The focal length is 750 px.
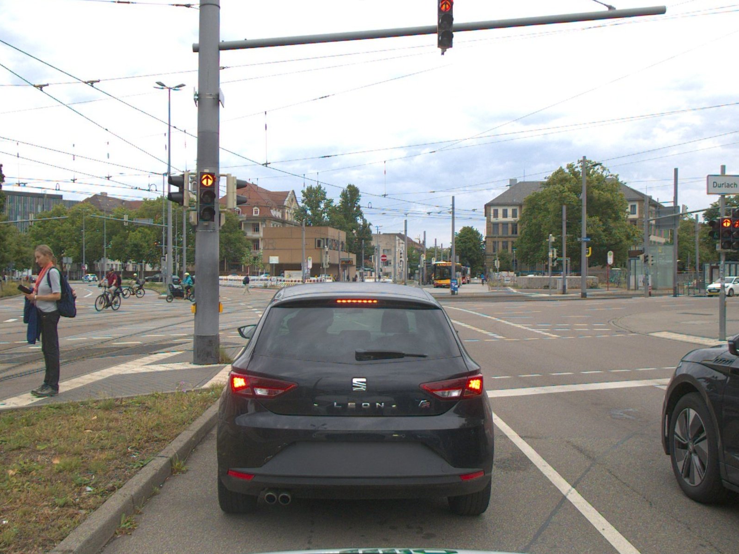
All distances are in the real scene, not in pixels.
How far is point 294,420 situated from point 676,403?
317 centimetres

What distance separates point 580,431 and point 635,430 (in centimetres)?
58

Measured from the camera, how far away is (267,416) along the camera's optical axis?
4194 millimetres

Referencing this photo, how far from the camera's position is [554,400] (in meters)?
9.57

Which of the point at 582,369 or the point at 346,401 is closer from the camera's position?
the point at 346,401

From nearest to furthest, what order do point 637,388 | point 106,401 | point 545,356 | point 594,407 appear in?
point 106,401 < point 594,407 < point 637,388 < point 545,356

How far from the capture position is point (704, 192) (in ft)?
66.1

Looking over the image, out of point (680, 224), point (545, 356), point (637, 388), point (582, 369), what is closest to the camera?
point (637, 388)

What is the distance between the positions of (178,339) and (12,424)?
1185 centimetres

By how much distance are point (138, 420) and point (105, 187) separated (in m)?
28.4

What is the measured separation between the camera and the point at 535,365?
13.7 meters

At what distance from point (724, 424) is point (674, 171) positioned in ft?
181

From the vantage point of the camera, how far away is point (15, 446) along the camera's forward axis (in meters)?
6.17

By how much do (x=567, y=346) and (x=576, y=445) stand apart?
1154 cm

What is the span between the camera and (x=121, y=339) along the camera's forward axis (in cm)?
1923

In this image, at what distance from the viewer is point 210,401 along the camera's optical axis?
28.2 ft

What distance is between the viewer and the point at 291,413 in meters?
4.17

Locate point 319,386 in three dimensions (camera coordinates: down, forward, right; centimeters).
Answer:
(58, 415, -28)

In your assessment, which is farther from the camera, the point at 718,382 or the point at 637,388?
the point at 637,388

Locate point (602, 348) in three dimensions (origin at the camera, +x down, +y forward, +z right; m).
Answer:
(1.60, 17.63, 5.46)

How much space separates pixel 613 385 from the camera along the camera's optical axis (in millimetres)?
11152

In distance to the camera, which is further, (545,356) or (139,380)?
(545,356)

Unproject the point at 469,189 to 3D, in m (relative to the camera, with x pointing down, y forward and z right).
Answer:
(-4.06, 36.61, 4.88)
